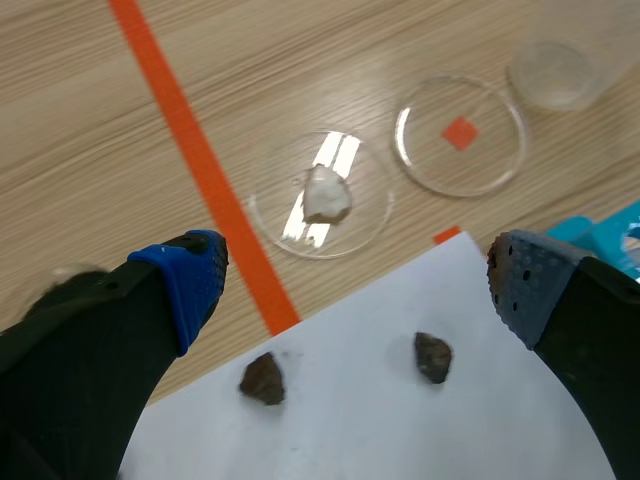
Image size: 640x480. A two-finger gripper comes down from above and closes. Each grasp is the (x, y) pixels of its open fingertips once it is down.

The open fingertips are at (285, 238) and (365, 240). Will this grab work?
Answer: No

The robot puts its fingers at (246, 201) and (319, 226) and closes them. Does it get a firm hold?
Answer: No

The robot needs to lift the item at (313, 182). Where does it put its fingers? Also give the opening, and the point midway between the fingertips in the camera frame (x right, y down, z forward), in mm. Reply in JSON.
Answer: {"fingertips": [[287, 195], [364, 196]], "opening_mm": 50, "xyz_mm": [1, -33, 256]}

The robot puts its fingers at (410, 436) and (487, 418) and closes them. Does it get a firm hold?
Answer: No

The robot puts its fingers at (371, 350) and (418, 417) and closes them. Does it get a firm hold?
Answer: No

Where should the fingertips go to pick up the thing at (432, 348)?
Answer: [[393, 363], [466, 347]]

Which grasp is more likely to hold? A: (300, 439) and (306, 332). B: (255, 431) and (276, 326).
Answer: B

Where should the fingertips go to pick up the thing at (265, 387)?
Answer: [[261, 336], [269, 424]]

